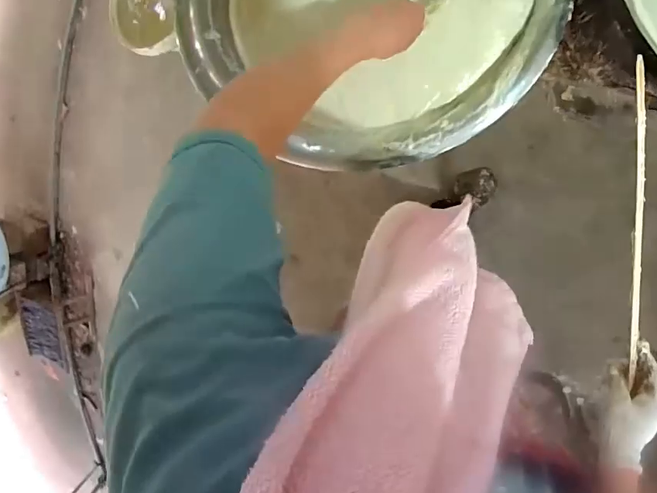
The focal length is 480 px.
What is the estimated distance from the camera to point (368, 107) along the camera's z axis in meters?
0.670

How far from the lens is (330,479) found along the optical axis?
0.567 ft

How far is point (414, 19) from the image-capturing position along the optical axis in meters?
0.502

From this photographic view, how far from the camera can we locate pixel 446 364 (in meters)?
0.240

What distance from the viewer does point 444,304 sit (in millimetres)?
282

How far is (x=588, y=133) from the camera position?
1090 millimetres

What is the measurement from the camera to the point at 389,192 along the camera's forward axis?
4.248 feet

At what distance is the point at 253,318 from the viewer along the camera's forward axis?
23.5 cm

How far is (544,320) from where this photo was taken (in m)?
1.300
